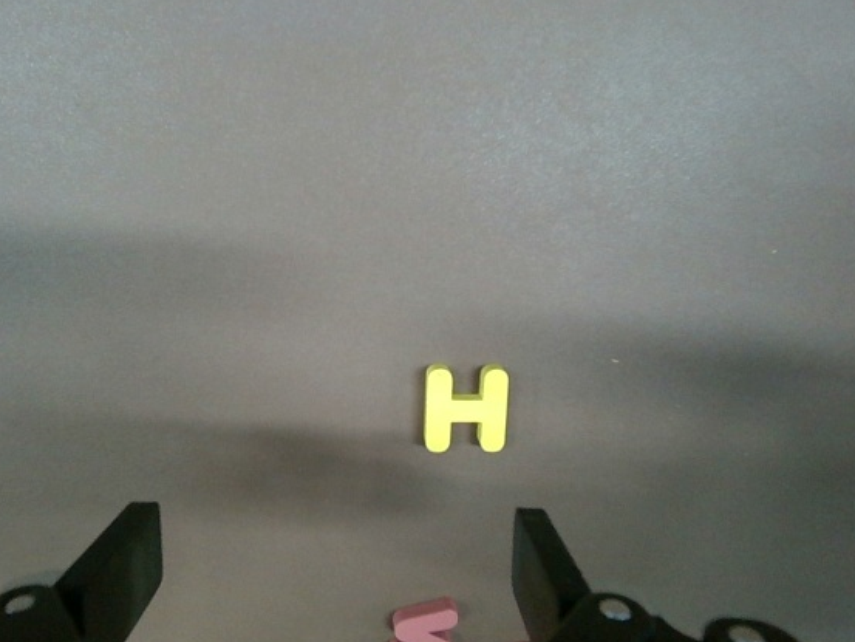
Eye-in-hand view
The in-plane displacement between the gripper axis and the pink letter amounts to 2.9cm to the right and 7.3cm down.
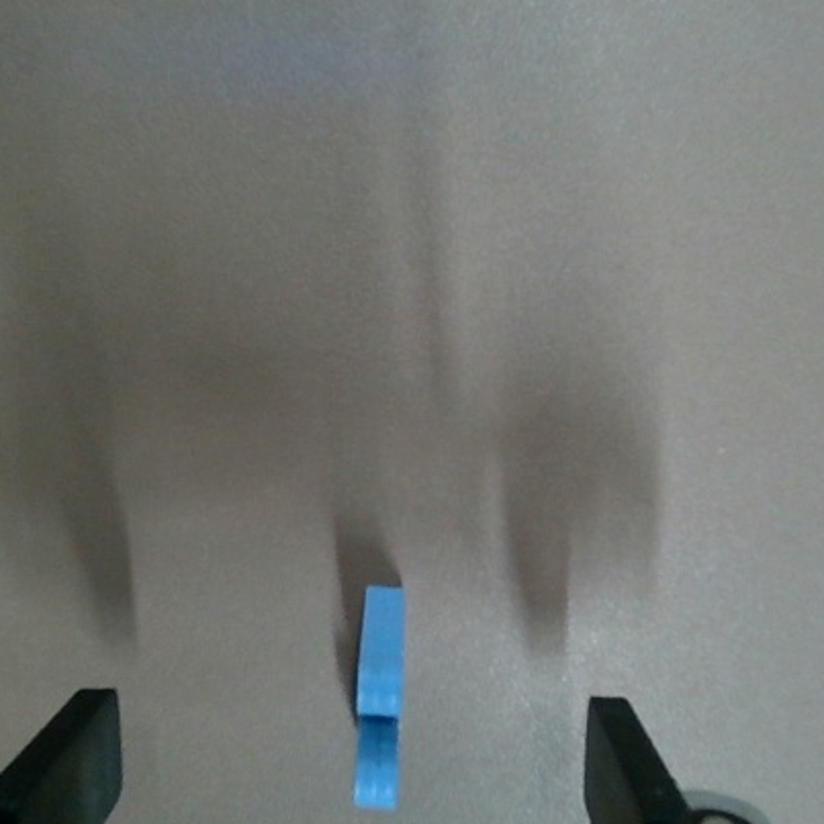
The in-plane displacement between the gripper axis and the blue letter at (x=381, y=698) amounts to 0.6cm to the right and 1.6cm up.
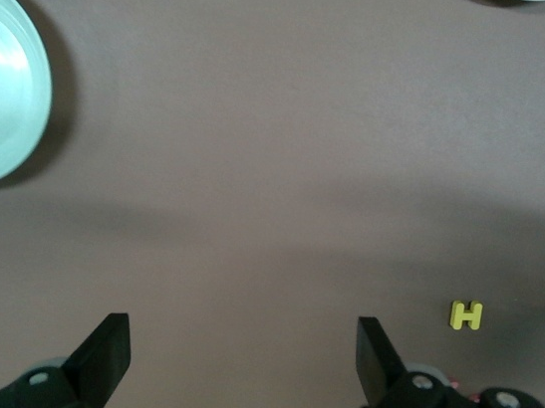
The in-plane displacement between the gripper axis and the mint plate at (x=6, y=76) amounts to 23.1cm to the left and 15.0cm up.
